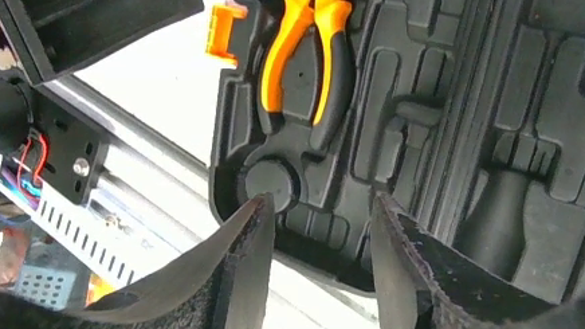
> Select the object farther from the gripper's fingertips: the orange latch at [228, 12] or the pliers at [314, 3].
the orange latch
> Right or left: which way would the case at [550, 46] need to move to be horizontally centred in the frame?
left
